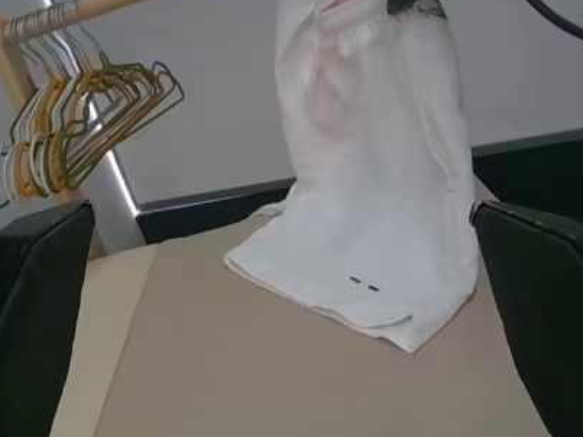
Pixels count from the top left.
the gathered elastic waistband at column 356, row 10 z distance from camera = 56.7 centimetres
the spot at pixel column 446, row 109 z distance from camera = 53.3 centimetres
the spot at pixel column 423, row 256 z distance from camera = 53.0 centimetres
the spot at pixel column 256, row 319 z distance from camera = 51.5 centimetres
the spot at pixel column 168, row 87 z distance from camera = 83.9 centimetres
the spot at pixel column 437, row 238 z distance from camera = 54.3 centimetres
